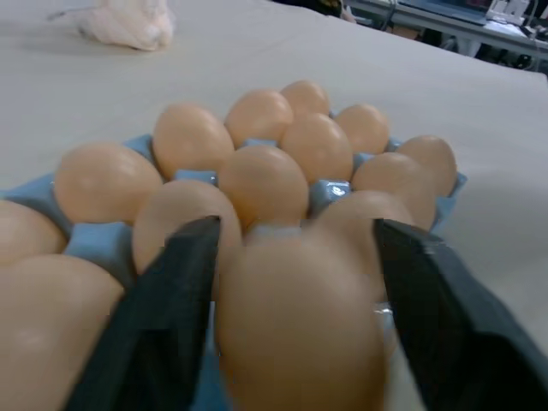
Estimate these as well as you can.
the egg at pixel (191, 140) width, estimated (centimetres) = 3.5
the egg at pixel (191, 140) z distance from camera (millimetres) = 151
